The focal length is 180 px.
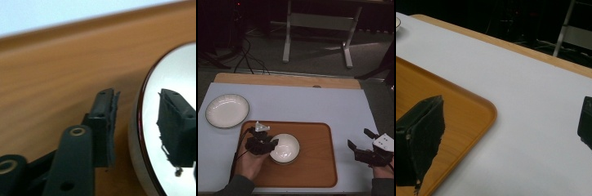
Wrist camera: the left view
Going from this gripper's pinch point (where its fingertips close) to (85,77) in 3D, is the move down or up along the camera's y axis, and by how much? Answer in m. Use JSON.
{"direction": "up", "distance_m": 0.025}

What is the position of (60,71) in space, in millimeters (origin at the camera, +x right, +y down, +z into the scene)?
(-31, -23, 155)

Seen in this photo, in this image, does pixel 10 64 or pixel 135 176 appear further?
pixel 10 64

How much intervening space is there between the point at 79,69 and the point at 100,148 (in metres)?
0.093

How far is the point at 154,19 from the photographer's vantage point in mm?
197

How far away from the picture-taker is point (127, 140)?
13.7cm

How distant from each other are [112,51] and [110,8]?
0.065 metres

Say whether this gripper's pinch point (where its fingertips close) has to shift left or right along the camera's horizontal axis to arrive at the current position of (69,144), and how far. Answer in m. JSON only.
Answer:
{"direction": "left", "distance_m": 0.035}

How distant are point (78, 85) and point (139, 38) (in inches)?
3.31

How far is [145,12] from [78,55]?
0.094m

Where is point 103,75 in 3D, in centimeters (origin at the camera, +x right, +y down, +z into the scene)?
(0.5, -2.0, 15.9)

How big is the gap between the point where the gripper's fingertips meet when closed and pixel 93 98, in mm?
48

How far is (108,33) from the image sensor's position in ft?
0.588

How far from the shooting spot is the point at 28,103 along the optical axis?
141 millimetres

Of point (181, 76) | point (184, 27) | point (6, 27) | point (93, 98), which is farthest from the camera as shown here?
point (184, 27)

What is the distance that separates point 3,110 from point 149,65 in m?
0.130

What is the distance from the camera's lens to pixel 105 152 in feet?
0.260

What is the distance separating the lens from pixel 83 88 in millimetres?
151

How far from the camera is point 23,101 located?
0.141 m

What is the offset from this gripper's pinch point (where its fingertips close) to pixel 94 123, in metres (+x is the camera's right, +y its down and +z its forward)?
(-0.026, 0.004, -0.032)

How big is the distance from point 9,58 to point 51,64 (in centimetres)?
3.3

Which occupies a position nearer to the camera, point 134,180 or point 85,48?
point 134,180

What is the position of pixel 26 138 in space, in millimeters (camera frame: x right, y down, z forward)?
(-50, 28, 131)

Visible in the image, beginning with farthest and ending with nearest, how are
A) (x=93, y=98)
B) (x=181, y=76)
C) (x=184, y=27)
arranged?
(x=184, y=27) → (x=93, y=98) → (x=181, y=76)

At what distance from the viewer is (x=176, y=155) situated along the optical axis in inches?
2.85

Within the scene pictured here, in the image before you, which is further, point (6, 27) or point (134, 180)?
point (6, 27)

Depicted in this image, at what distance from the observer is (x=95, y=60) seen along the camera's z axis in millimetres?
164
